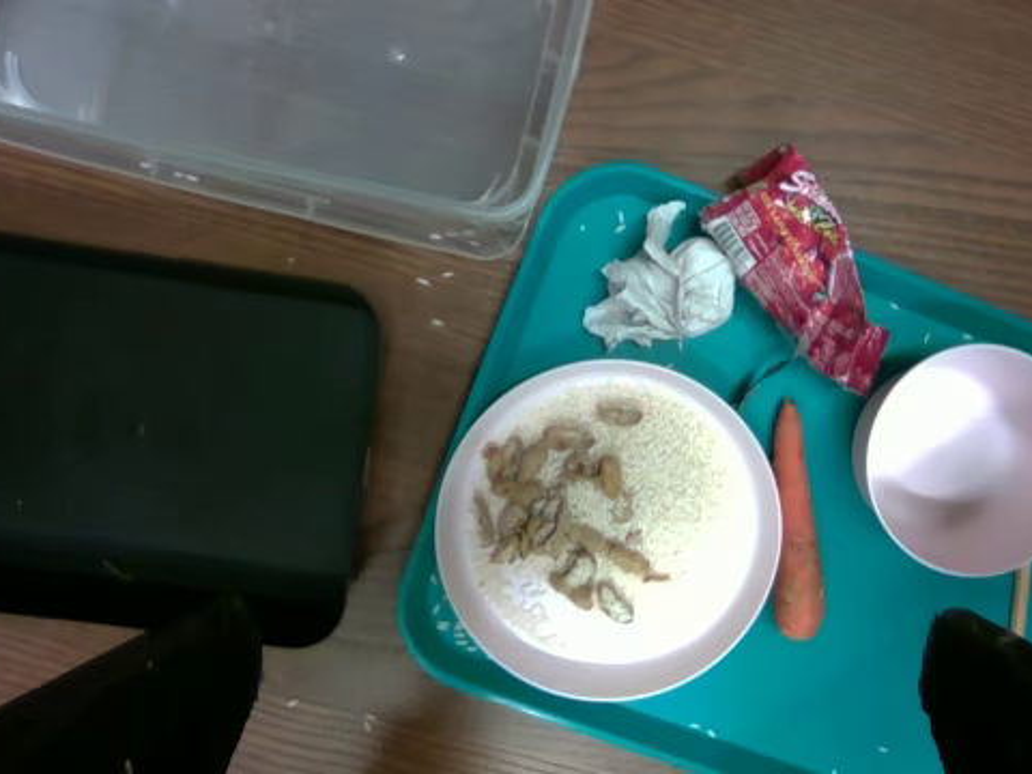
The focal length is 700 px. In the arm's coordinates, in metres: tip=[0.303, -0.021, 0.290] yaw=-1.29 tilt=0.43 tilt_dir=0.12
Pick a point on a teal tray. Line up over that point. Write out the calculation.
Teal tray: pixel (798, 708)
Going straight down, the gripper lands at: (553, 432)
Gap right in the image ≈ 0.144 m
Gap up in the image ≈ -0.164 m
Image right, in the arm's axes = (cos(yaw), sin(yaw)) = (cos(-1.29), sin(-1.29)) = (0.277, -0.961)
Image up, in the arm's axes = (-sin(yaw), cos(yaw)) = (0.961, 0.277)
Move = gap right × image right + gap up × image up = 0.144 × (0.277, -0.961) + (-0.164) × (0.961, 0.277) = (-0.118, -0.184) m
Goal = tip + move = (0.303, -0.021) + (-0.118, -0.184) = (0.185, -0.205) m
Distance to move = √((-0.118)² + (-0.184)²) = 0.219 m
Lined up before moving (within 0.02 m)? 0.219 ≥ 0.02, so no
